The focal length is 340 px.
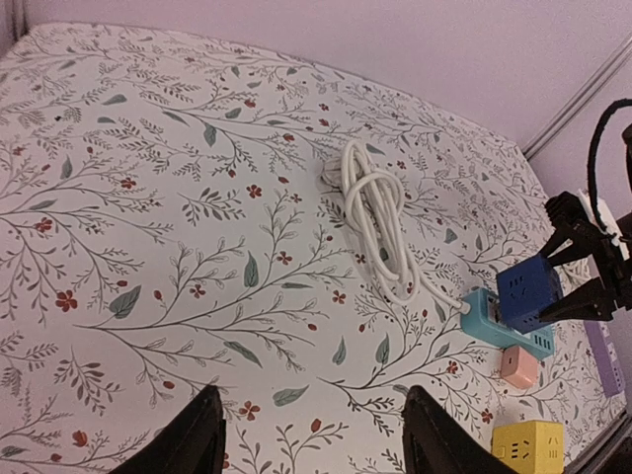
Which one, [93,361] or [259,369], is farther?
[259,369]

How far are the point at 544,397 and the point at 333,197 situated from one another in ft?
1.28

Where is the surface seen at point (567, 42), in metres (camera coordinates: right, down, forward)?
(0.557, -0.414, 0.511)

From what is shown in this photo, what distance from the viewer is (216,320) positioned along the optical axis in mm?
254

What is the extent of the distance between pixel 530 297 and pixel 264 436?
0.899 feet

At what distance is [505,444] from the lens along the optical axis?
10.24 inches

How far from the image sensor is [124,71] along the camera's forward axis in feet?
1.20

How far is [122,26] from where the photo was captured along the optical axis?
0.42m

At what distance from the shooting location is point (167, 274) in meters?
0.26

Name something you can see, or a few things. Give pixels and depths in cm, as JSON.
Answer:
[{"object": "blue cube plug", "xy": [528, 293], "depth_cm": 28.6}, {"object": "teal power strip", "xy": [484, 318], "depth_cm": 32.7}]

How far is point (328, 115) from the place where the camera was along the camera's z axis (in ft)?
1.54

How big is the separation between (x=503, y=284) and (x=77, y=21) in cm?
72.4

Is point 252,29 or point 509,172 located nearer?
point 252,29

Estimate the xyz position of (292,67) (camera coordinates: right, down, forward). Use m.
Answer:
(-0.033, -0.272, 0.513)

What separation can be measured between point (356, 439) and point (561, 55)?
0.82 metres

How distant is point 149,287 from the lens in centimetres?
24.5

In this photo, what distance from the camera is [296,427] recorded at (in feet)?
0.75

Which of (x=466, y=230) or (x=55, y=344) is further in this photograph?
(x=466, y=230)
